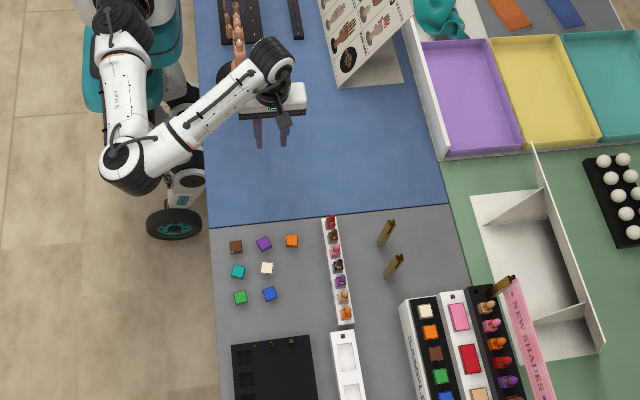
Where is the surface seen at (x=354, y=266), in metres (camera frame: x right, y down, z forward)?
(0.081, 0.156, 1.224)

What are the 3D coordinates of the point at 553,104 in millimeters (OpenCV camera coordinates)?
(661, -270, 1477)

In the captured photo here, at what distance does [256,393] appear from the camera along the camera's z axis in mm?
1076

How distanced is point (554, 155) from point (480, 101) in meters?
0.246

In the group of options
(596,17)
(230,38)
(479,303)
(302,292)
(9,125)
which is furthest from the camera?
(9,125)

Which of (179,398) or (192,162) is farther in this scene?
(179,398)

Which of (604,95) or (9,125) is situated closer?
(604,95)

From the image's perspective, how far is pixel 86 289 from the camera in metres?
1.985

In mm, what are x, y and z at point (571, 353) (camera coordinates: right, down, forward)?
(569, 347, 1180)

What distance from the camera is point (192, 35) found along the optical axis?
8.357 feet

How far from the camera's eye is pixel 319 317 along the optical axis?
116.6cm

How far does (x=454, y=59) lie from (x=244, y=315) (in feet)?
3.080

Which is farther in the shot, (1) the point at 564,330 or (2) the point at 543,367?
(1) the point at 564,330

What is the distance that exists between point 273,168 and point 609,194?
867 millimetres

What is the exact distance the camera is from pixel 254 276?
1193mm

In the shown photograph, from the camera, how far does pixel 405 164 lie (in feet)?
4.445

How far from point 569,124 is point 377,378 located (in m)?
0.888

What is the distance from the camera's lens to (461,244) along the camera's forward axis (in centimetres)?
127.5

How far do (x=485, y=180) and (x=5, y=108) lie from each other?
206.1 cm

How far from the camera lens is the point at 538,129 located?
4.709 ft

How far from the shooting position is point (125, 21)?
972mm

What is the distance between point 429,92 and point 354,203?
369 mm

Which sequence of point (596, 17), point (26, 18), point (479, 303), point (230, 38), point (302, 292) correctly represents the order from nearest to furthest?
point (479, 303) < point (302, 292) < point (230, 38) < point (596, 17) < point (26, 18)
